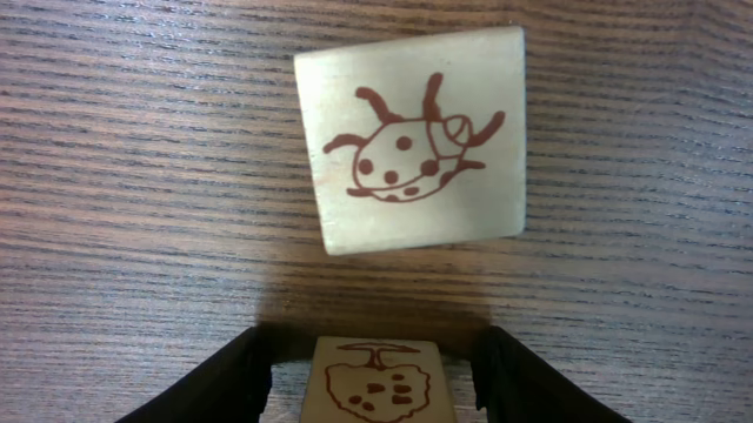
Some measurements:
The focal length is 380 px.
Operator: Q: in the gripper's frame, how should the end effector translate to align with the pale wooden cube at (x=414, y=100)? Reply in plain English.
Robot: Lining up the fingers on the pale wooden cube at (x=414, y=100) means moving them 6 mm right and 63 mm up.
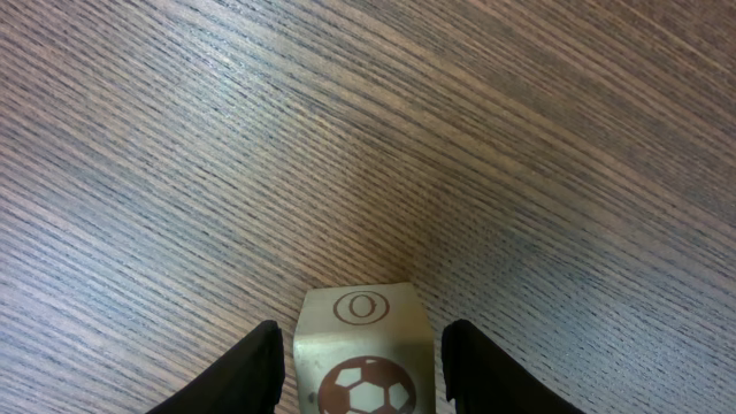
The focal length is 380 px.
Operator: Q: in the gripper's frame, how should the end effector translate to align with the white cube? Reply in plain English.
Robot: Lining up the fingers on the white cube means moving them 0 mm left and 13 mm up.
